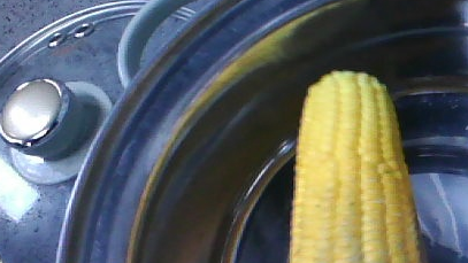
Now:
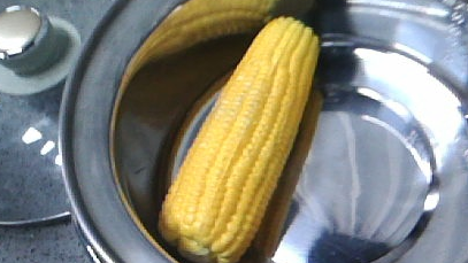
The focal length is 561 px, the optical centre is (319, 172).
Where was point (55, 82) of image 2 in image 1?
[87, 166]
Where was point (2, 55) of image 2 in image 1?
[24, 143]
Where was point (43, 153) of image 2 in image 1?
hidden
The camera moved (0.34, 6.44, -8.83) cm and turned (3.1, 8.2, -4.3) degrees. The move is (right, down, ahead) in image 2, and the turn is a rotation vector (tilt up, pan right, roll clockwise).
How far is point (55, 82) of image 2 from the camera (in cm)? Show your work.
Match in image 1: (87, 166)
Lens distortion: small
With the camera's turn undone = (87, 166) rotated by (-3.1, -8.2, 4.3) degrees = (-14, 175)
Disparity in y = 175 − 82 = 93 px
Pixels from centre = 175 − 172 = 3 px
Depth = (focal length × move down − pixels from centre × move ahead) ÷ disparity = (561 × 6.44 − 3 × (-8.83)) ÷ 93 = (3612.84 − (-26.49)) ÷ 93 = 3639.33 ÷ 93 = 39.1 cm
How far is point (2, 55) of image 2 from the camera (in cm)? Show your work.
Match in image 1: (24, 143)
Lens distortion: small
With the camera's turn undone = (24, 143) rotated by (-3.1, -8.2, 4.3) degrees = (-84, 145)
Disparity in y = 145 − 55 = 90 px
Pixels from centre = 145 − 172 = -27 px
Depth = (focal length × move down − pixels from centre × move ahead) ÷ disparity = (561 × 6.44 − (-27) × (-8.83)) ÷ 90 = (3612.84 − 238.41) ÷ 90 = 3374.43 ÷ 90 = 37.5 cm
